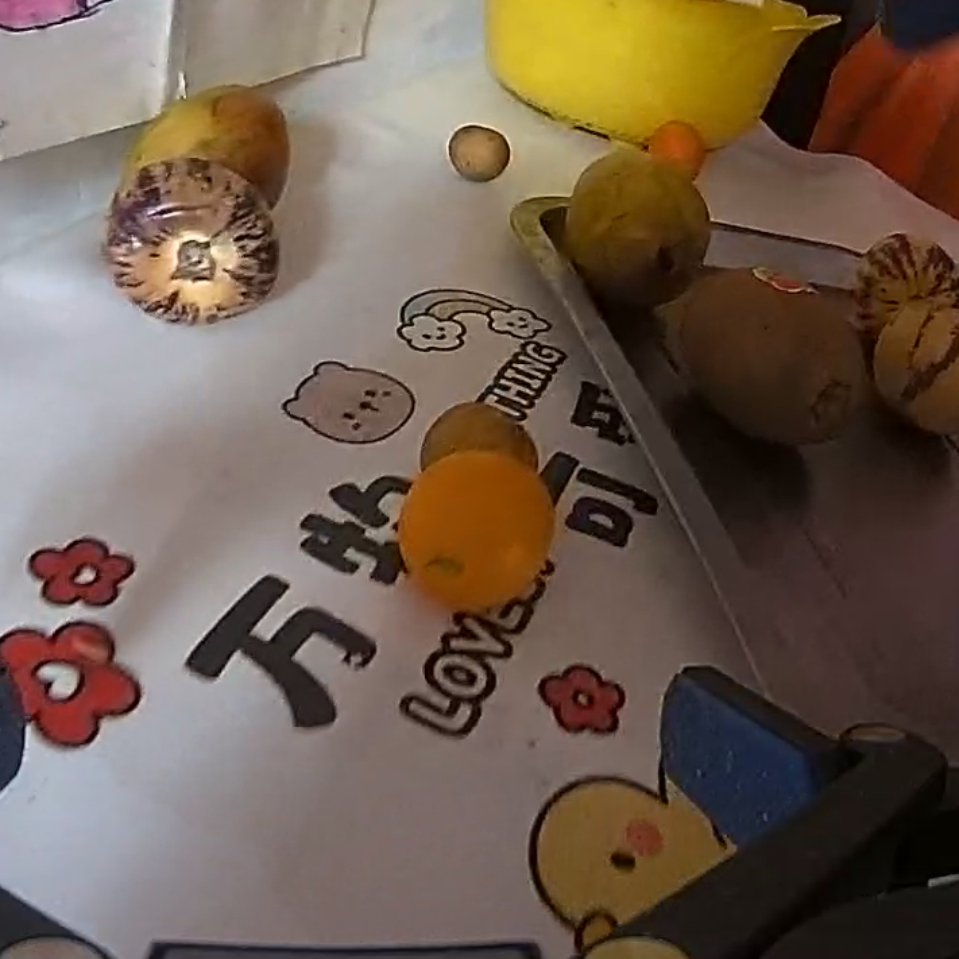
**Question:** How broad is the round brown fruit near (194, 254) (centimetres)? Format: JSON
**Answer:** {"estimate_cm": 4.7}

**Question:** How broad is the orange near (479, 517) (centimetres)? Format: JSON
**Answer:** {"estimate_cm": 3.4}

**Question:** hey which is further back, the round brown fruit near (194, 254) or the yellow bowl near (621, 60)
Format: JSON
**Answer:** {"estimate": "yellow bowl"}

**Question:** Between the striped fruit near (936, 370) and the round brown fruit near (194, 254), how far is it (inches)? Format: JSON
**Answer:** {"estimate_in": 9.7}

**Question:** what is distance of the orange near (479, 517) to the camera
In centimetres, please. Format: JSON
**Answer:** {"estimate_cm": 20.5}

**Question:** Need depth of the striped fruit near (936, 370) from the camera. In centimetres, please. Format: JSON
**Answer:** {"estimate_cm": 29.7}

